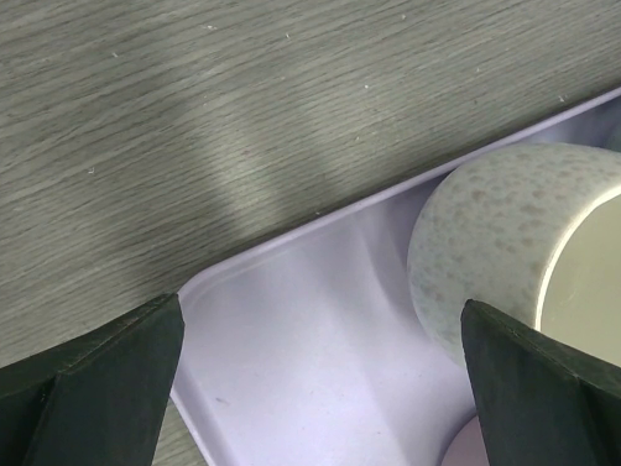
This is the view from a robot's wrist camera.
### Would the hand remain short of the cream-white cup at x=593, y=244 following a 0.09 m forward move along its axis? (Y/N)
N

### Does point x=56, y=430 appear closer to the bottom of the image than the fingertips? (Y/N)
Y.

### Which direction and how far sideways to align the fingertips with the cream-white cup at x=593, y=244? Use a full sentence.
The sideways correction needed to align the end effector with the cream-white cup at x=593, y=244 is 10.8 cm right.

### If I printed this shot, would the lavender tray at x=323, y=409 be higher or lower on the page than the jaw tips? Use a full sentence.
In the shot, the lavender tray at x=323, y=409 appears lower than the jaw tips.

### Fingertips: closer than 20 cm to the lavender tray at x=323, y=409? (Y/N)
Y

